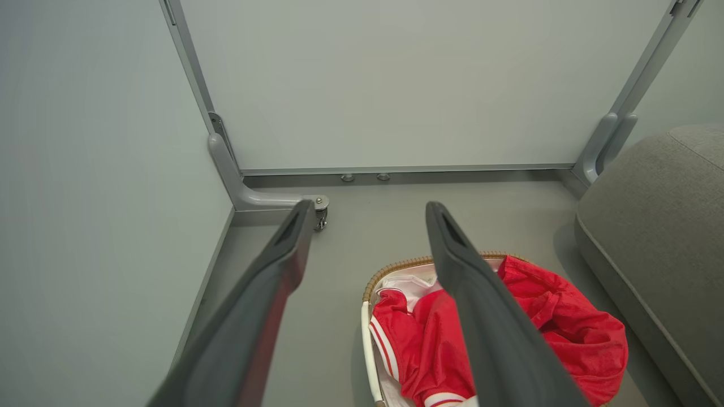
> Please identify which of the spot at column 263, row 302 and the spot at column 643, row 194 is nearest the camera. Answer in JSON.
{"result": "spot at column 263, row 302"}
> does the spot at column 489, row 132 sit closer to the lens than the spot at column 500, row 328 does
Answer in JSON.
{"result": false}
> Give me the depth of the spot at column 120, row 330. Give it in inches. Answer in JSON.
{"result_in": 11.4}
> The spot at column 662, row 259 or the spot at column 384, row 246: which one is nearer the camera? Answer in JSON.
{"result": "spot at column 662, row 259"}
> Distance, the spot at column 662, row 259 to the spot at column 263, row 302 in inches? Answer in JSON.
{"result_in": 23.1}
